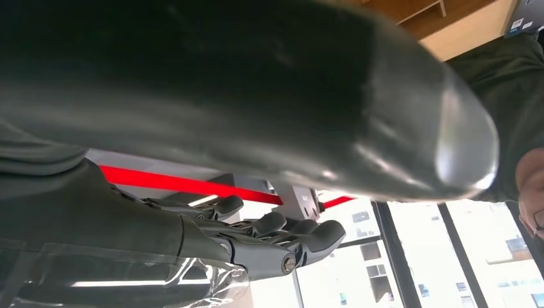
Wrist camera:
- Need depth of the spot at pixel 353,281 from the camera.
Options: 0.83m | 1.61m | 3.14m
- 3.14m
- which is nearer, the spot at pixel 349,267 or the spot at pixel 285,199
Options: the spot at pixel 285,199 | the spot at pixel 349,267
- the spot at pixel 285,199
- The spot at pixel 349,267 and the spot at pixel 360,269: distance?
Options: 0.19m | 0.07m | 0.12m
- 0.12m
